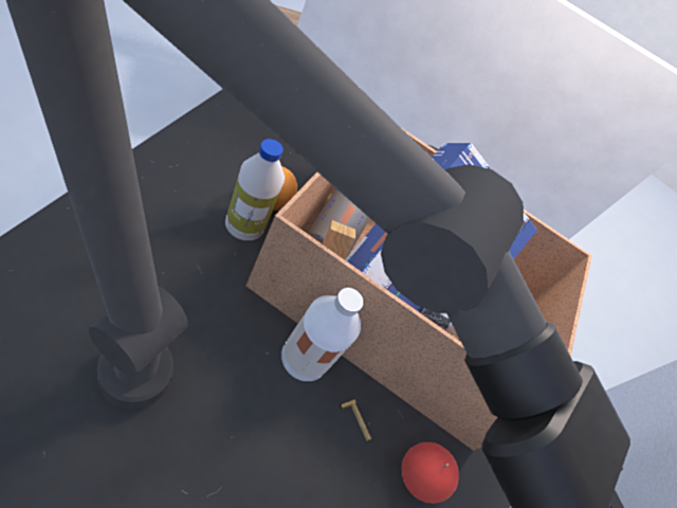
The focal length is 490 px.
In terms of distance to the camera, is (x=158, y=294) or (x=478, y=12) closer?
(x=158, y=294)

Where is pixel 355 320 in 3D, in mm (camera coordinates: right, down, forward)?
(20, 79, 582)

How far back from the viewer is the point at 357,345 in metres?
0.68

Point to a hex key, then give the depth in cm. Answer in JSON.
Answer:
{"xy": [358, 416], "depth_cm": 66.2}

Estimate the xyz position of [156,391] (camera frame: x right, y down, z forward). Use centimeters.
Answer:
(-21.1, 15.9, 55.6)

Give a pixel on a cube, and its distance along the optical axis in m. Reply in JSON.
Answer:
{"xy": [340, 239], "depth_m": 0.643}

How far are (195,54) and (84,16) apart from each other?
73 millimetres

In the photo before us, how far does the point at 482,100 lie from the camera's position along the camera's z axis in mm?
1039

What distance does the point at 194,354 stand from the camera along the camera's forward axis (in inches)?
24.89

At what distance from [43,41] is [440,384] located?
1.848 ft

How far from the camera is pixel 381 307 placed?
1.983 feet

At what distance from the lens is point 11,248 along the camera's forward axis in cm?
62.0

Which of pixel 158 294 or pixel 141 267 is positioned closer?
pixel 141 267

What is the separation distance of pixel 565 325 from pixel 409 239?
500 mm

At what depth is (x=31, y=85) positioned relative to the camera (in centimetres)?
188.3

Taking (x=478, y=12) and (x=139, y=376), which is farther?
(x=478, y=12)

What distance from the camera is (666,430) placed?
976mm

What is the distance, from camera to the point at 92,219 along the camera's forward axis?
35.0 cm

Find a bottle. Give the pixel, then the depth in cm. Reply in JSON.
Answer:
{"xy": [323, 334], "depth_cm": 57.5}

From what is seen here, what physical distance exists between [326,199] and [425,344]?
1.183ft
